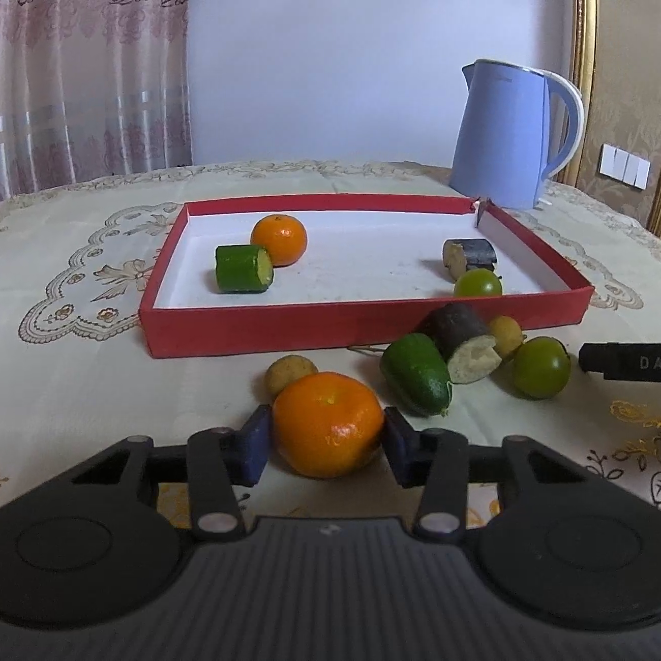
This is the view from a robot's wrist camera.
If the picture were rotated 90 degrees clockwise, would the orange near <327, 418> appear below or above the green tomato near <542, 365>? Above.
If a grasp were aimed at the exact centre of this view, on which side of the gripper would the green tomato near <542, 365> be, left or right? Right.
